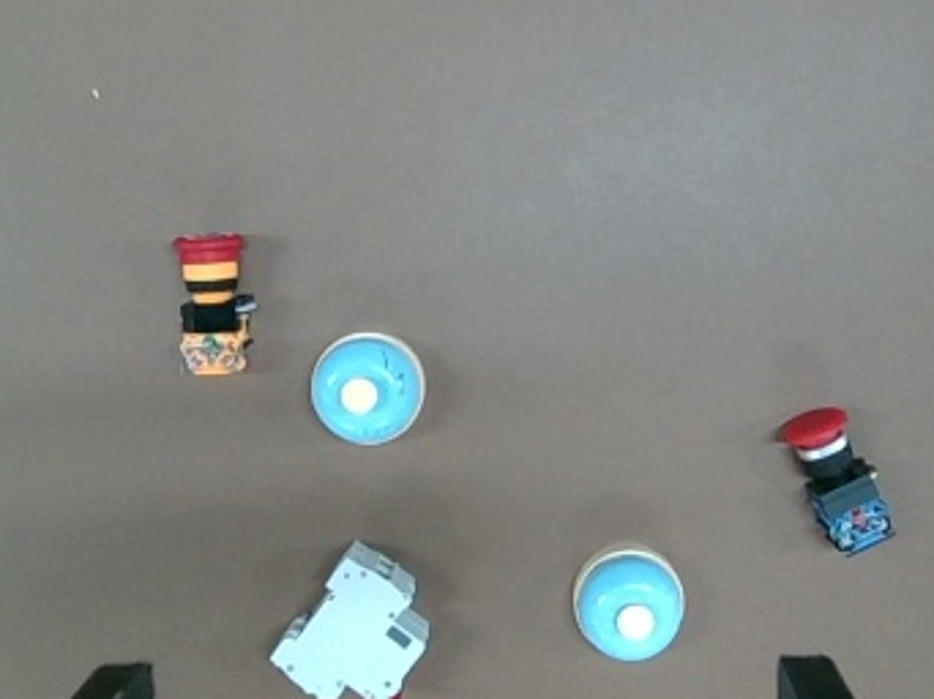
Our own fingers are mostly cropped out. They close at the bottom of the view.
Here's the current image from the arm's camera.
Prompt: How far do I shift left or right to line up with the white breaker? (in centimetres) Number only. Positive means right.
Response: -8.4

Prompt: how far do the fingers have to go forward to get to the white breaker
(in centimetres) Number only.
Response: 40.1

